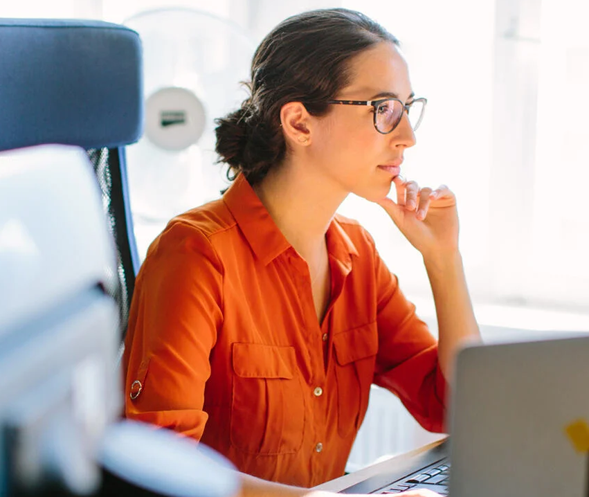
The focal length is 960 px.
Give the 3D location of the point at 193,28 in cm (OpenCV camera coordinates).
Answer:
(-24, -53, 229)

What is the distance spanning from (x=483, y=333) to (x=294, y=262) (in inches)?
36.6

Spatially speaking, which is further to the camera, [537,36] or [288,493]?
[537,36]

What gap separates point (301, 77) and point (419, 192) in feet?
1.11

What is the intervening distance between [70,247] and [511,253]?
2.38 meters

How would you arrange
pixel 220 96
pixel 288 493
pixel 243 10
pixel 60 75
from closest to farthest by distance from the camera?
pixel 288 493 → pixel 60 75 → pixel 220 96 → pixel 243 10

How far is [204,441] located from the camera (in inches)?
59.6

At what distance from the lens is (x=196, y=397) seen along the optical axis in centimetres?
134

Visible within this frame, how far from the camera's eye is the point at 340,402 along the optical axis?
1630 mm

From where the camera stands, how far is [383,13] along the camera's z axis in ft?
8.88

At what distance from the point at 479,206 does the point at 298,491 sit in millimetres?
1656

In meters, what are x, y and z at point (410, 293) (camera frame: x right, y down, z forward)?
(0.34, 0.13, 2.78)

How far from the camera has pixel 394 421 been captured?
8.13ft

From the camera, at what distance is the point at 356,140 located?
1628 mm

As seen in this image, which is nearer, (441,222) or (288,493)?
(288,493)

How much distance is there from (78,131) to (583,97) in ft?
4.88

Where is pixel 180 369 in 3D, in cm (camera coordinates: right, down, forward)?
(-16, 17, 134)

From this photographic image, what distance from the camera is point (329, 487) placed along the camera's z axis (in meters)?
1.24

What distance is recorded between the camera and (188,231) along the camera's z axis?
4.88 feet

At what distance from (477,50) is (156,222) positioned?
100 cm

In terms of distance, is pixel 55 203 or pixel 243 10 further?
pixel 243 10

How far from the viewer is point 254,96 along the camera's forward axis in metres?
1.73

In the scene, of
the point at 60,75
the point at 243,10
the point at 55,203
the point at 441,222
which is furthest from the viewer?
the point at 243,10
